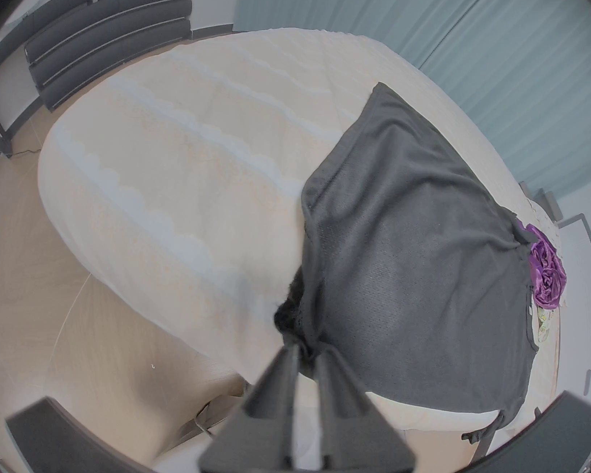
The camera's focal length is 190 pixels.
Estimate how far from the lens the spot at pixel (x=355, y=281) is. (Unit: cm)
11.4 cm
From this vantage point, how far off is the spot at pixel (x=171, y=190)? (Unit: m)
0.106 m
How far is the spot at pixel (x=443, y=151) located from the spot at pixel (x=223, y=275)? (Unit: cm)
35.6 cm
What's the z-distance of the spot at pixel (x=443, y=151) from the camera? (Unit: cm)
24.3 cm
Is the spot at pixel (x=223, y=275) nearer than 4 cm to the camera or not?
no
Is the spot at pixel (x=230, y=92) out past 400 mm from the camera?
no
